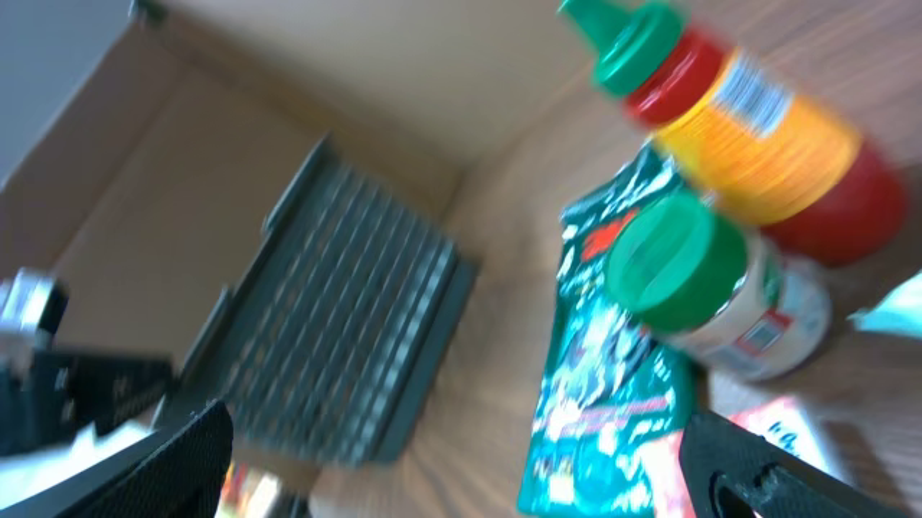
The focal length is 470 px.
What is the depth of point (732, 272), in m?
0.195
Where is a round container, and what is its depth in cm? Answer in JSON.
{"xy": [731, 302], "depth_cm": 19.7}
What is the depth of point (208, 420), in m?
0.087
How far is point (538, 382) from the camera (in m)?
0.407
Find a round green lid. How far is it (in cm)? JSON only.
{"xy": [677, 265], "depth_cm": 20.3}
